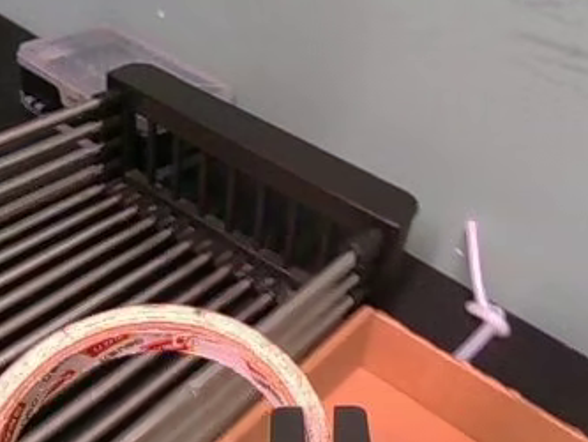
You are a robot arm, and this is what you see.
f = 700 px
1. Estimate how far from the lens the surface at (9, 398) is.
About 7.1 inches
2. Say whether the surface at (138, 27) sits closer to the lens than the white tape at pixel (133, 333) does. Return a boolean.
False
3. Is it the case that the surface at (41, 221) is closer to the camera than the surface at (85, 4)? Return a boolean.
True
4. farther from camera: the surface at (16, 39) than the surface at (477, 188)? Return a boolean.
True
